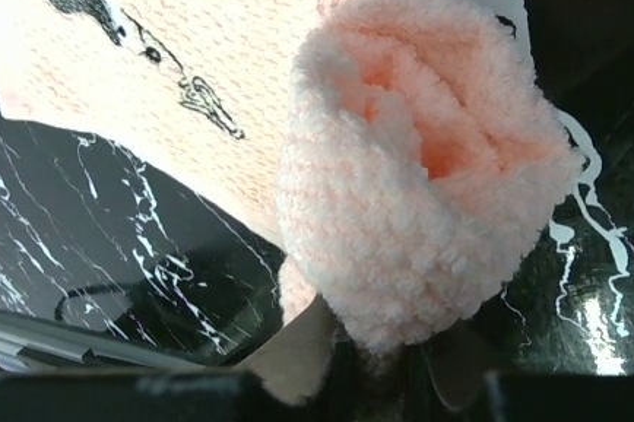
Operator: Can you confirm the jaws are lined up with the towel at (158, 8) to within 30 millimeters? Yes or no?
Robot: no
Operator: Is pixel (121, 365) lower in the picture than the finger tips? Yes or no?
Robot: yes
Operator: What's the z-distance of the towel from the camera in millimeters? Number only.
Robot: 172
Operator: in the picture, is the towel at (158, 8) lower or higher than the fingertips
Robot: higher
